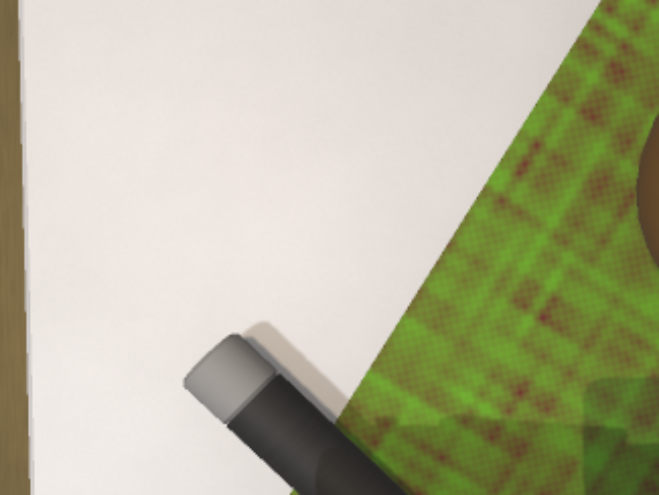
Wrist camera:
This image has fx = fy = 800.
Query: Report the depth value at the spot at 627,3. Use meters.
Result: I'd estimate 0.202 meters.
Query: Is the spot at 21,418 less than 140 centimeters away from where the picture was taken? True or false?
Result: True.
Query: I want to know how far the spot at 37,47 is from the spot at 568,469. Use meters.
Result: Looks like 0.170 meters.
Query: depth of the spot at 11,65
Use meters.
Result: Around 0.853 meters.
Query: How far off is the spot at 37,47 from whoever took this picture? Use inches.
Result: Its depth is about 8.5 inches.
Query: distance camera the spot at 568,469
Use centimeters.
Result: Roughly 19.8 centimeters from the viewpoint.
